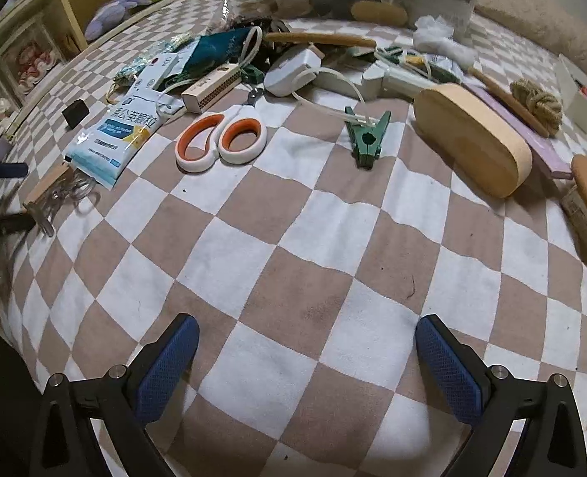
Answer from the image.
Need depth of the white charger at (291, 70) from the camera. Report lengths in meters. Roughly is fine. 0.16 meters.
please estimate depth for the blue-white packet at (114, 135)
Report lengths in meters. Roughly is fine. 0.16 meters.
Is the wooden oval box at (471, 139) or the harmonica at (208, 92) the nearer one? The wooden oval box.
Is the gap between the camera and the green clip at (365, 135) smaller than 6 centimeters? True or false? False.
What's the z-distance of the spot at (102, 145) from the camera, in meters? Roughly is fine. 0.16 meters.
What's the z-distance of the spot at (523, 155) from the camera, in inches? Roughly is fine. 4 inches.
